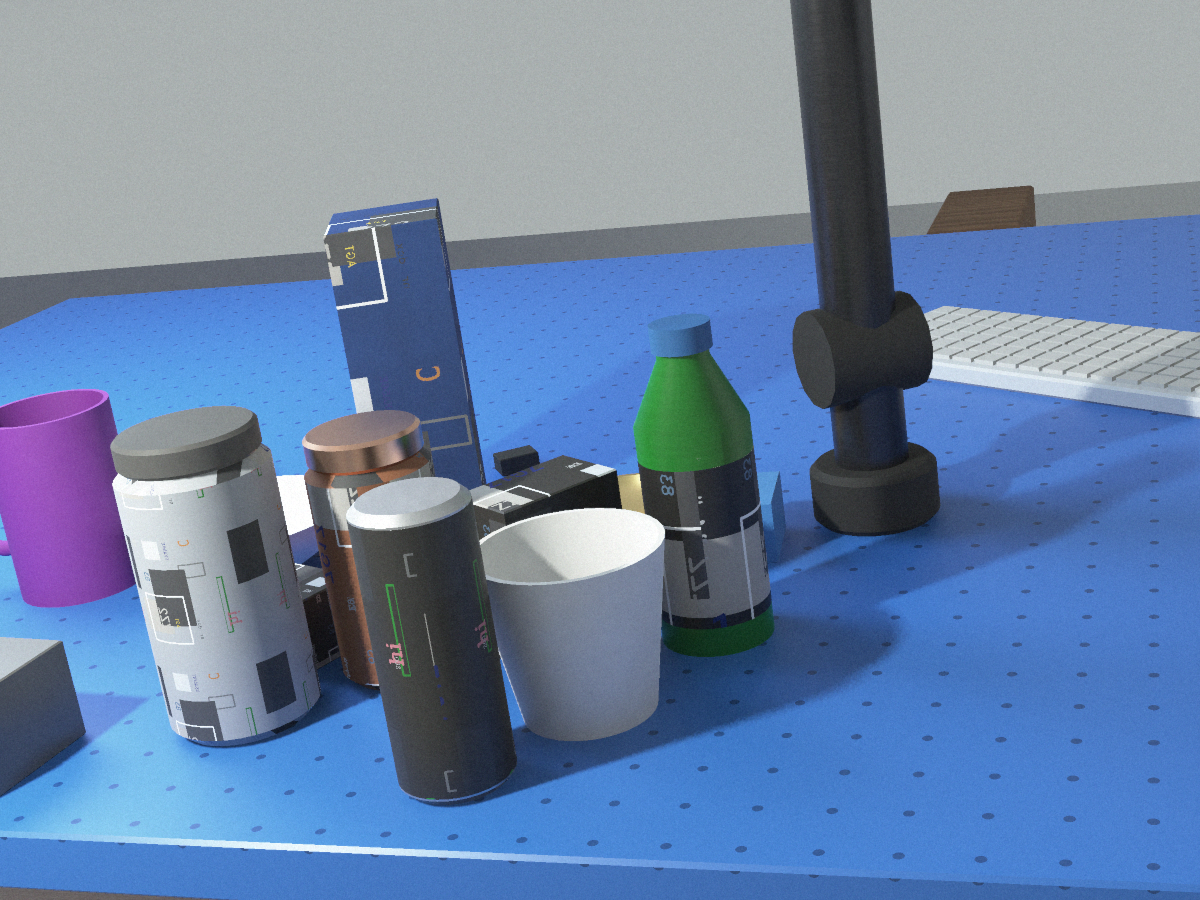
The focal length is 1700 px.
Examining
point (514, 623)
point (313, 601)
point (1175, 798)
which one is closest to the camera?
point (1175, 798)

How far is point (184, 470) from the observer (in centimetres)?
77.1

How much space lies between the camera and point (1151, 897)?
0.608m

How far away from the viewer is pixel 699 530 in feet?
2.674

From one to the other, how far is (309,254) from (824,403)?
5.164 meters

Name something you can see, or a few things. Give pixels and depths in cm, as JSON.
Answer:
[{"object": "can", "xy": [433, 639], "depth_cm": 70.4}, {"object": "bottle", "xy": [702, 496], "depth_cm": 81.0}]

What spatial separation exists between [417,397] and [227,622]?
26.1cm

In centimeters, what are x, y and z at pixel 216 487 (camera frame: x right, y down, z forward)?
(-17.4, 1.7, 77.5)

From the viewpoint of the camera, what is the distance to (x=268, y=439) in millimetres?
1315

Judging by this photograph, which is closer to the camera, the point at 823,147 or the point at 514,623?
the point at 514,623

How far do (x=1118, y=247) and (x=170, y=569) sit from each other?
1020mm

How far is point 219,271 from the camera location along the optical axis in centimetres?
586.8

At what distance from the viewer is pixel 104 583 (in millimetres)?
1031

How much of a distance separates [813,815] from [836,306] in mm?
337

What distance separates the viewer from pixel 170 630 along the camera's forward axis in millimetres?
796

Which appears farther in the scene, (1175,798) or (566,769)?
(566,769)

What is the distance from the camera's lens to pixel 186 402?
4.791ft

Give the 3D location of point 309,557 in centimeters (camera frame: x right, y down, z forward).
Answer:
(-17.5, 6.5, 102.5)
